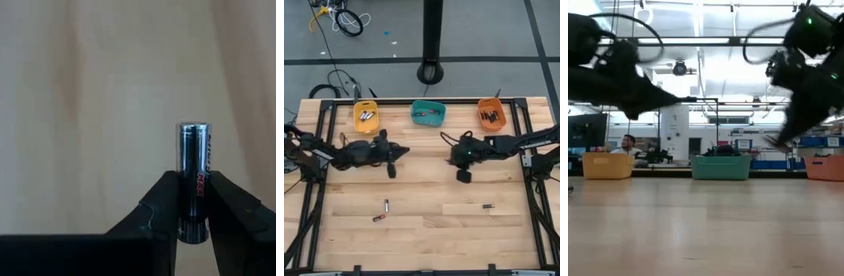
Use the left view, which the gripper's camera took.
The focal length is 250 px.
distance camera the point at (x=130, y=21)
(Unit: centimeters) ~19.6 cm
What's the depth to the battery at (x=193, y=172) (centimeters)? ~9.6 cm
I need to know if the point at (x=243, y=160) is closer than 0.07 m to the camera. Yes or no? no
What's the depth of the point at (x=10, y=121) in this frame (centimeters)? ~18.5 cm
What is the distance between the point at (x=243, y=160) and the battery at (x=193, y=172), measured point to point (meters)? ~0.077 m
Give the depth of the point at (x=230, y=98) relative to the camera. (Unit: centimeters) ~17.0 cm
